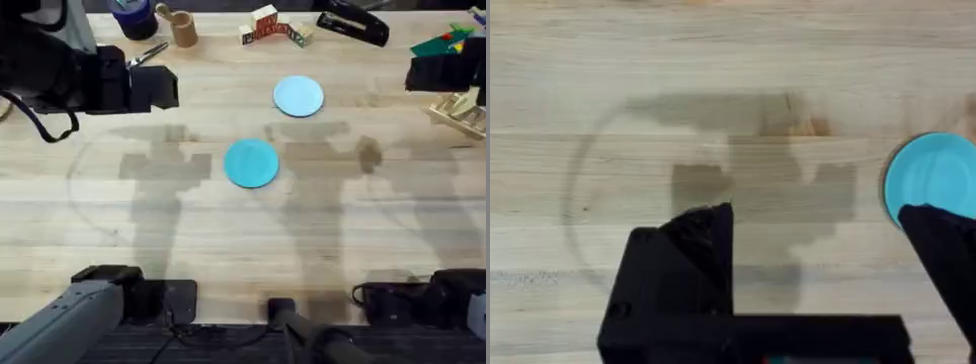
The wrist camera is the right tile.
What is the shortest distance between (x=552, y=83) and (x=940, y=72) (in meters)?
0.392

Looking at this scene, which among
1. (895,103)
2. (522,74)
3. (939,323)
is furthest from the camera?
(939,323)

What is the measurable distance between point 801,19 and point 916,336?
0.371 meters

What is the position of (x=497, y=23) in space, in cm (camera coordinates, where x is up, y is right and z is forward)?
(15.0, -22.2, 34.9)

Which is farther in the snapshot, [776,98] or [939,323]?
[939,323]

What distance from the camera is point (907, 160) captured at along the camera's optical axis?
38.8 cm

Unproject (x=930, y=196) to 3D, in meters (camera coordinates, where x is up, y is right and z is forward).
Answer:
(-0.016, 0.212, 0.395)

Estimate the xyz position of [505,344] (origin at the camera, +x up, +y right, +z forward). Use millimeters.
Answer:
(-171, -238, 384)

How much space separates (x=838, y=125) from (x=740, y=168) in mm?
112

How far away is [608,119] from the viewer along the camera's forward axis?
0.366 metres

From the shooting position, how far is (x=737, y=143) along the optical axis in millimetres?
378

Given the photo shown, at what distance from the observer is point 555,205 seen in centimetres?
37.2

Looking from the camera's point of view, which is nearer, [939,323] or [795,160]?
[795,160]

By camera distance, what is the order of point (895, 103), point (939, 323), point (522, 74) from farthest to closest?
point (939, 323) > point (895, 103) > point (522, 74)

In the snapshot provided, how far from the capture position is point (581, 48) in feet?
1.172

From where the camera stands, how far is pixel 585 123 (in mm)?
365

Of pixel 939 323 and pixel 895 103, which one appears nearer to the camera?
pixel 895 103

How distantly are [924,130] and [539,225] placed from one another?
16.22 inches

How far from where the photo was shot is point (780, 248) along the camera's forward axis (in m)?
0.394

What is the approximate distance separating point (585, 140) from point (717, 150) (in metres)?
0.131

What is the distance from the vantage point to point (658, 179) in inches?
14.83

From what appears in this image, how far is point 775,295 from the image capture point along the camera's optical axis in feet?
1.312

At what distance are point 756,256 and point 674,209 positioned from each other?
0.100 metres
